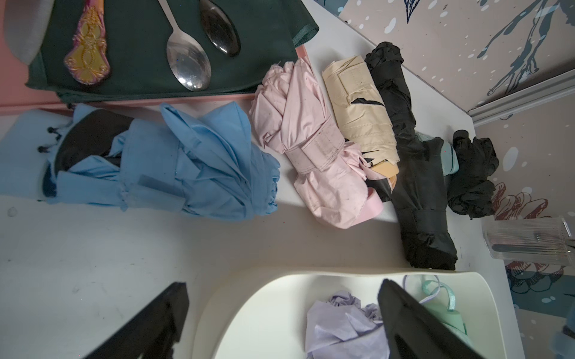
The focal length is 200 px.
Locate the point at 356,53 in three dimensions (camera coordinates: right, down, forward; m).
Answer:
(0.131, -0.206, 0.363)

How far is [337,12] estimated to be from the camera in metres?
0.38

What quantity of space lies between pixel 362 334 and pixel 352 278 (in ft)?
0.24

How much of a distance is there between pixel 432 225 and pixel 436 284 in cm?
7.7

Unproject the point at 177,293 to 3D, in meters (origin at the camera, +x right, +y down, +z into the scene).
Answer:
(-0.046, 0.048, 0.087)

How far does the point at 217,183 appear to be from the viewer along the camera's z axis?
139mm

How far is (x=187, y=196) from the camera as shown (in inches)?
5.28

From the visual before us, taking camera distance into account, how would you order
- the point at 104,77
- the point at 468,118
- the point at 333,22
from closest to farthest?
the point at 104,77 < the point at 333,22 < the point at 468,118

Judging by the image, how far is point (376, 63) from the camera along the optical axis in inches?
12.88

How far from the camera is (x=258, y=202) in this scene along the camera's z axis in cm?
15.2

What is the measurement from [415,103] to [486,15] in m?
0.20

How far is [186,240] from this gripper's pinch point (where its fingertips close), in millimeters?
113

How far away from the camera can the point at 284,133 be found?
19.7 centimetres

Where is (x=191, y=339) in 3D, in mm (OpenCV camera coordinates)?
(-73, 121, 159)

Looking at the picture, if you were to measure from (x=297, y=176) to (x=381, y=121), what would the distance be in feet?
0.46

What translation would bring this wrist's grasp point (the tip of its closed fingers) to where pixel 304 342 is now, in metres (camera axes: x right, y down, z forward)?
(0.020, 0.105, 0.106)

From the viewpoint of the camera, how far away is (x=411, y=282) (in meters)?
0.29

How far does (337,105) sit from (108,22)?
0.825 ft

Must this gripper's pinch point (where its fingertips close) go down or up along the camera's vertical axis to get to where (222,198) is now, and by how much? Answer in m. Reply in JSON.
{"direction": "up", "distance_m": 0.036}

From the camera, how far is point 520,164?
0.55 m

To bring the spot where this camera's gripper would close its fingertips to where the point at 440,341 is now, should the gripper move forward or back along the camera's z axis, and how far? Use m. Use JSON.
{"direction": "back", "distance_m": 0.035}

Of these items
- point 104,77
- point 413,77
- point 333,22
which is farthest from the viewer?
point 413,77

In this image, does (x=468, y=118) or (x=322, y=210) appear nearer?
(x=322, y=210)

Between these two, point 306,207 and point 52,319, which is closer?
point 52,319

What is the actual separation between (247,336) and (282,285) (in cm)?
4.9

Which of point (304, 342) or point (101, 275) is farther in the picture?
point (304, 342)

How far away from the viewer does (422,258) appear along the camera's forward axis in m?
0.28
